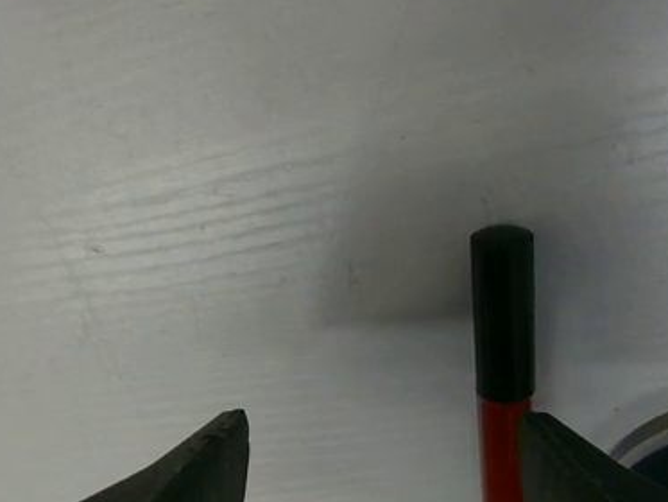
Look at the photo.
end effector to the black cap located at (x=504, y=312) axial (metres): 0.019
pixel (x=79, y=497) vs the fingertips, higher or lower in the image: lower
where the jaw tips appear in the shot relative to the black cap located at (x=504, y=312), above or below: below
